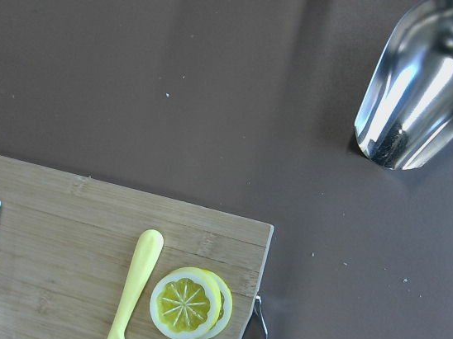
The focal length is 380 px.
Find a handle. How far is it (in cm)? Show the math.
Location: (149, 247)
Endpoints: (119, 330), (155, 230)
Span in pixels = √((155 - 119)² + (330 - 230)²) = 106 px
Actual span ≈ 9.3 cm
Distance from the camera = focal length · actual span / span in pixels = 380 · 9.3 / 106 = 33.3 cm
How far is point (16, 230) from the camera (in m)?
0.363
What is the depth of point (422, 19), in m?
0.317
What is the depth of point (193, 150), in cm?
36.8
